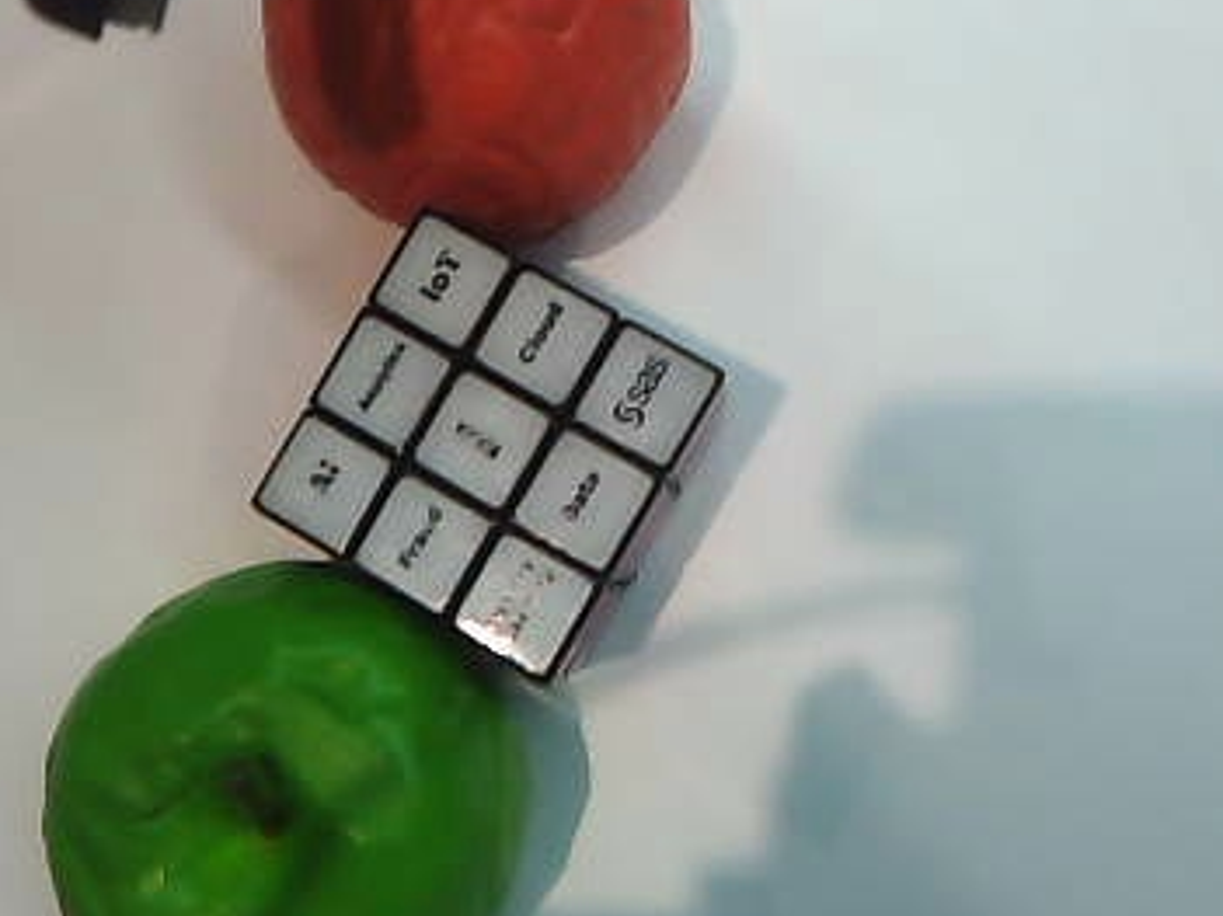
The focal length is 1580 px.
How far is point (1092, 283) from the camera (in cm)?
29.5
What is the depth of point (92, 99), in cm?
32.9
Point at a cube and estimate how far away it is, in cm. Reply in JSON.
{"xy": [493, 444], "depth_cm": 25.2}
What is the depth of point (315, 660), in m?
0.251
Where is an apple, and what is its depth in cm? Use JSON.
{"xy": [287, 806], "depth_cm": 24.2}
